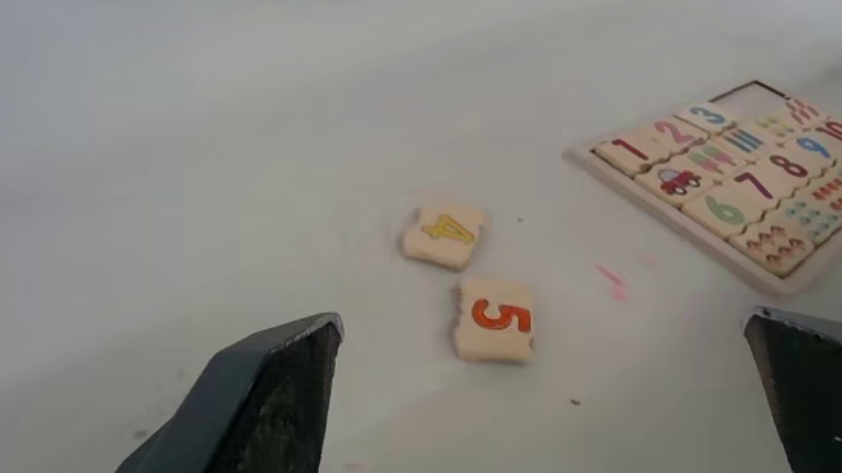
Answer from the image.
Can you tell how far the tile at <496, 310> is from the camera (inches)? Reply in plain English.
The tile at <496, 310> appears at a camera distance of 8.6 inches.
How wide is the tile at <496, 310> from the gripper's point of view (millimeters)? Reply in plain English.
A grasp on the tile at <496, 310> requires a jaw opening of about 27 millimeters.
